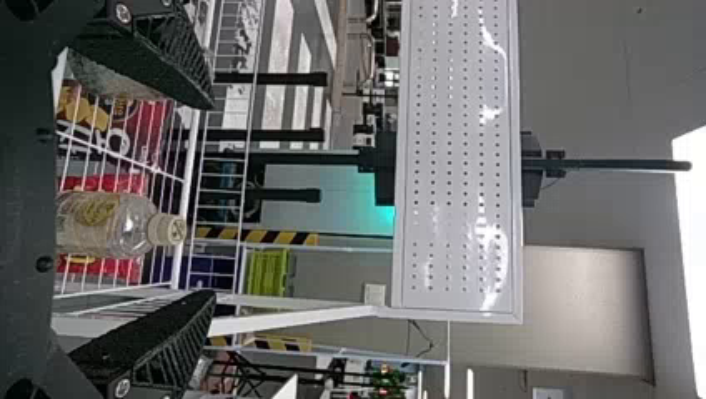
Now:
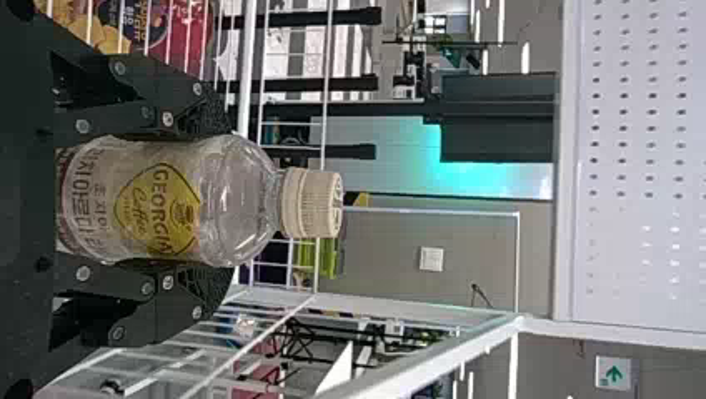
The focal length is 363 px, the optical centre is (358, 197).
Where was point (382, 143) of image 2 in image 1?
[328, 188]
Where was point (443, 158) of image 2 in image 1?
[377, 202]
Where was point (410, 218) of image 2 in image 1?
[355, 257]
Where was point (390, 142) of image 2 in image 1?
[335, 187]
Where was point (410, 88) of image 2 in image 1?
[369, 136]
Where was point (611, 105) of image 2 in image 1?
[426, 168]
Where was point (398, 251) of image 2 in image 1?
[344, 288]
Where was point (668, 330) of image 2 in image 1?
[459, 310]
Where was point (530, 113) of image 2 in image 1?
hidden
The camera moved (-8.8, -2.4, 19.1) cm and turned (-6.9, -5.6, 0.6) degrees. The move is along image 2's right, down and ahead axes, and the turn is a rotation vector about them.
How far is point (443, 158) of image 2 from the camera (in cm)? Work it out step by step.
Match in image 1: (377, 202)
Lens distortion: small
Corrected for the turn = (377, 202) rotated by (6.9, 5.6, -0.6) degrees = (413, 158)
Disparity in x = 413 − 443 = -30 px
Pixels from centre = 413 − 358 = 55 px
Depth = (focal length × move right − pixels from centre × move ahead) / disparity = (363 × (-8.8) − 55 × 19.1) / (-30) = (-3194.4 − 1050.5) / (-30) = -4244.9 / (-30) = 141.5 cm
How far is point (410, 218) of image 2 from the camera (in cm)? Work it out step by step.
Match in image 1: (355, 257)
Lens distortion: small
Corrected for the turn = (355, 257) rotated by (6.9, 5.6, -0.6) degrees = (391, 213)
Disparity in x = 391 − 410 = -19 px
Pixels from centre = 391 − 358 = 33 px
Depth = (focal length × move right − pixels from centre × move ahead) / disparity = (363 × (-8.8) − 33 × 19.1) / (-19) = (-3194.4 − 630.3) / (-19) = -3824.7 / (-19) = 201.3 cm
